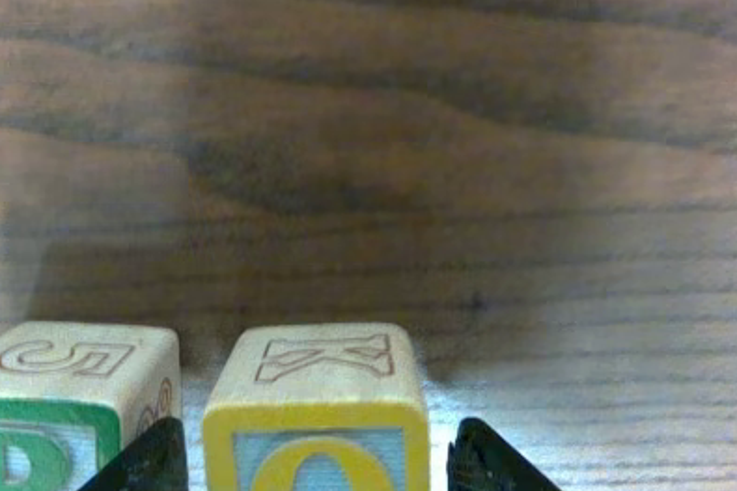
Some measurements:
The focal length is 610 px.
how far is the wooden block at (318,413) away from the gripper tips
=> About 21 millimetres
